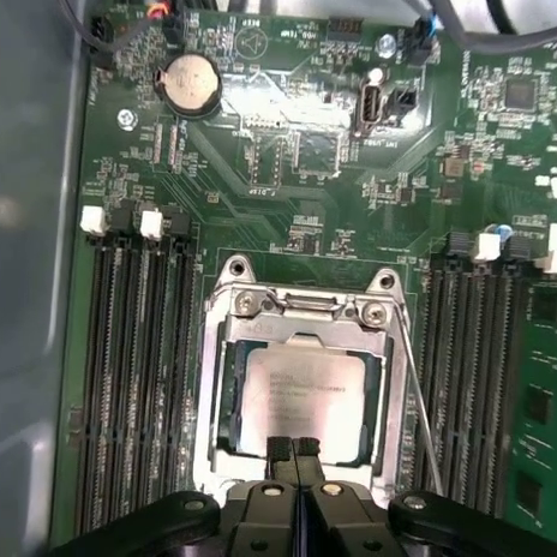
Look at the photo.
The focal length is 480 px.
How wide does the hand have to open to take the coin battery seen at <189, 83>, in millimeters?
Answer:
24 mm
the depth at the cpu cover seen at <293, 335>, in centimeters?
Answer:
17.1 cm
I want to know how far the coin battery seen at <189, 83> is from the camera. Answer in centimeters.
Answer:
17.2 cm
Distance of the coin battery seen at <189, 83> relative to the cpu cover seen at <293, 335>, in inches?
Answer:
3.9 in
